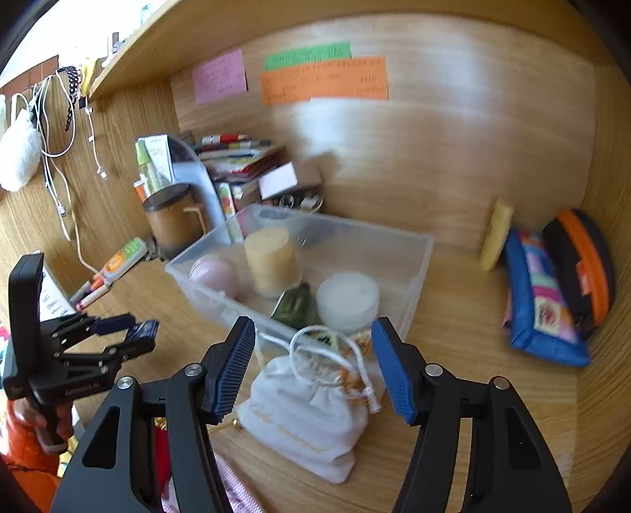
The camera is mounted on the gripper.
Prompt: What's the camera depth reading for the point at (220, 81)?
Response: The point at (220, 81) sits about 13.5 in away.

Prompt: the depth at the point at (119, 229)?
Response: Roughly 15.5 in from the viewpoint.

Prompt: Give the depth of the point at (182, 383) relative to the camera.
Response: 2.5 in from the camera.

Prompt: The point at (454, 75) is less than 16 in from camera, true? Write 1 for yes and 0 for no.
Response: 1

